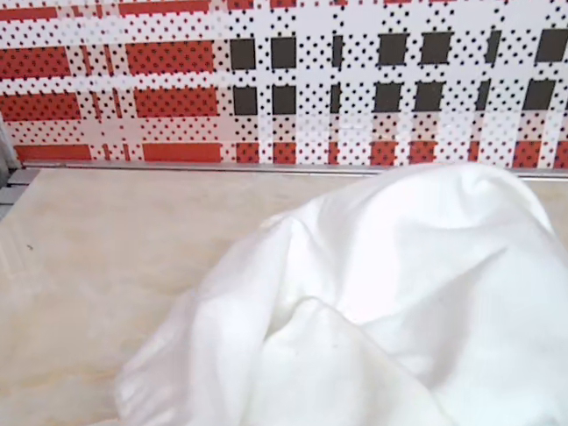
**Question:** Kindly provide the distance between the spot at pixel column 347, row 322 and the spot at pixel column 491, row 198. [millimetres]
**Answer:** Best guess: 93 mm.

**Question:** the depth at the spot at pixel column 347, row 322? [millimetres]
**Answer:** Depth: 228 mm.

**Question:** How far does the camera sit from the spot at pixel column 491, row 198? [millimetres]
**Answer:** About 275 mm from the camera.

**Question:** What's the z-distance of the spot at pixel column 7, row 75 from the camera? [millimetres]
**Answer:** 480 mm from the camera.

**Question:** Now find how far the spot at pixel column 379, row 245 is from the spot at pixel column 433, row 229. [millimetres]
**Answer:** Roughly 23 mm in a straight line.

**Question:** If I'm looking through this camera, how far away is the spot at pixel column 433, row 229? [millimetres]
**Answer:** Its depth is about 261 mm.

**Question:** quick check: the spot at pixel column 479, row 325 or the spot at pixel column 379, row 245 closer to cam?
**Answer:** the spot at pixel column 479, row 325

